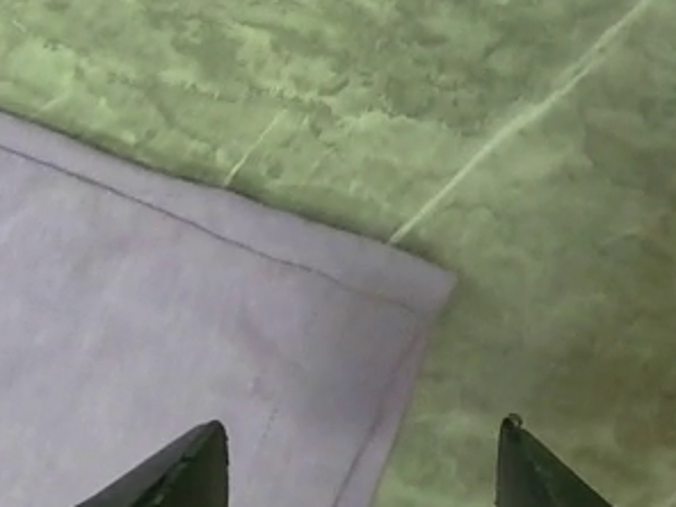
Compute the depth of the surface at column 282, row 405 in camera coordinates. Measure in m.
The camera is 0.192 m from the surface at column 282, row 405.

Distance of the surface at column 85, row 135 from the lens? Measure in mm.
170 mm, roughly.

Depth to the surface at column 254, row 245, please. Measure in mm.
The surface at column 254, row 245 sits about 180 mm away.

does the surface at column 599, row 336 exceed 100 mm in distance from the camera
Yes.

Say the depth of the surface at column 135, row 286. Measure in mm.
Looks like 181 mm.

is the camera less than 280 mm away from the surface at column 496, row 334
Yes.

